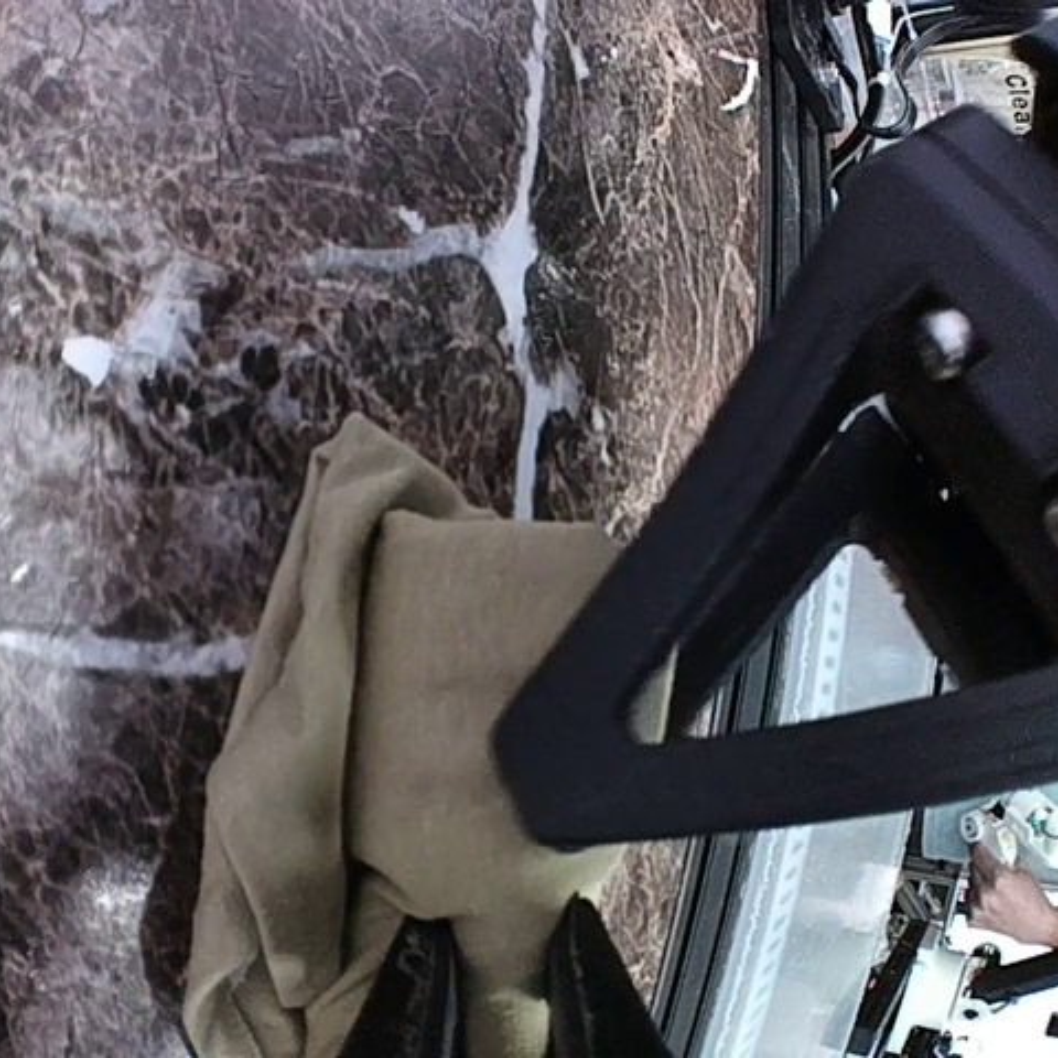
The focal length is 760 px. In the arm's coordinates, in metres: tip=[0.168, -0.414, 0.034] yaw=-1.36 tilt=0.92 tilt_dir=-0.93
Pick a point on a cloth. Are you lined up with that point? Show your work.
Cloth: pixel (358, 803)
Going straight down, the gripper lands at: (386, 877)
Error right in the image ~ -0.014 m
Error up in the image ~ 0.022 m
Image right, in the arm's axes = (cos(yaw), sin(yaw)) = (cos(-1.36), sin(-1.36)) = (0.209, -0.978)
Image up, in the arm's axes = (-sin(yaw), cos(yaw)) = (0.978, 0.209)
Move = error right * image right + error up * image up = -0.014 * (0.209, -0.978) + 0.022 * (0.978, 0.209) = (0.019, 0.018) m
Goal = tip + move = (0.168, -0.414) + (0.019, 0.018) = (0.187, -0.396) m
Distance to move = sqrt(0.019**2 + 0.018**2) = 0.026 m
Lined up (within 0.02 m)? 0.026 >= 0.02, so no
